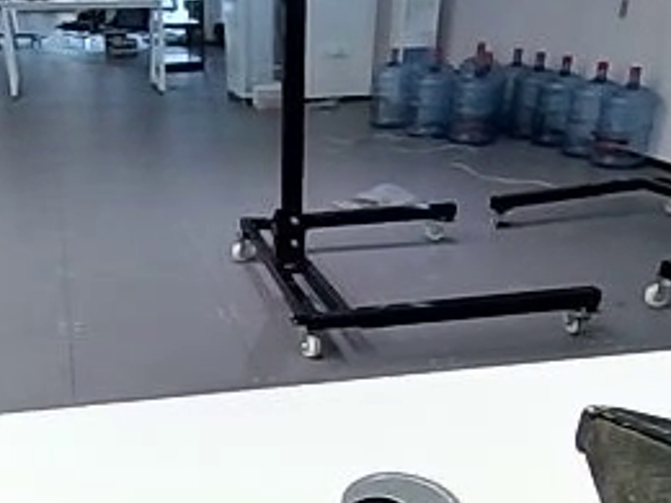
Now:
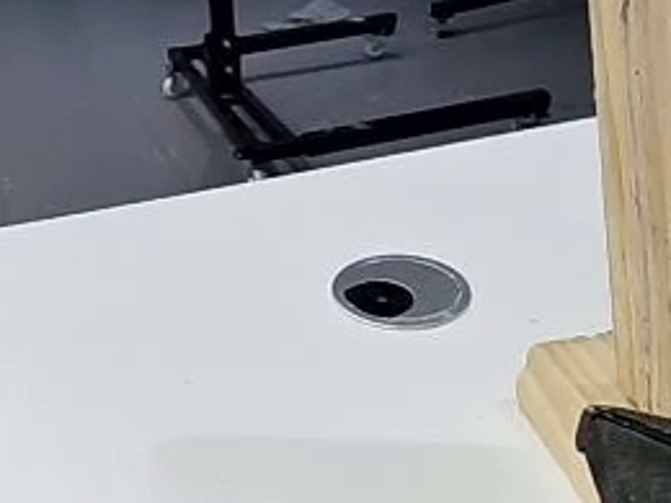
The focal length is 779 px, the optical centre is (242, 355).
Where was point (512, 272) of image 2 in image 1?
[505, 502]
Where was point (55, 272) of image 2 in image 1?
[105, 456]
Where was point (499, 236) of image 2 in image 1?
[498, 465]
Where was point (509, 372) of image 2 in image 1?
out of view
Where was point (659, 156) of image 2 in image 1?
hidden
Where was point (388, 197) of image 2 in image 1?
[404, 416]
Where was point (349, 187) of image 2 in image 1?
[371, 402]
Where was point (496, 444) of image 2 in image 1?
out of view
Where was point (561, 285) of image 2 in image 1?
out of view
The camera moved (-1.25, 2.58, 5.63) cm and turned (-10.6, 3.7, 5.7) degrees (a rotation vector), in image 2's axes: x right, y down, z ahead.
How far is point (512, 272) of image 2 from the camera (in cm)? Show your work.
Match in image 1: (505, 502)
Lens distortion: small
Corrected for the turn = (505, 502) rotated by (10.6, -3.7, -5.7) degrees = (452, 332)
Disparity in x = 452 − 512 = -60 px
Pixels from centre = 452 − 242 = 210 px
Depth = (focal length × move right − pixels from centre × move ahead) ÷ disparity = (779 × (-1.25) − 210 × 5.63) ÷ (-60) = (-973.75 − 1182.3) ÷ (-60) = -2156.05 ÷ (-60) = 35.9 cm
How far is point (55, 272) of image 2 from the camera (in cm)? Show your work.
Match in image 1: (105, 456)
Lens distortion: small
Corrected for the turn = (105, 456) rotated by (10.6, -3.7, -5.7) degrees = (57, 328)
Disparity in y = 328 − 272 = 56 px
Pixels from centre = 328 − 355 = -27 px
Depth = (focal length × move down − pixels from centre × move ahead) ÷ disparity = (779 × 2.58 − (-27) × 5.63) ÷ 56 = (2009.82 − (-152.01)) ÷ 56 = 2161.83 ÷ 56 = 38.6 cm
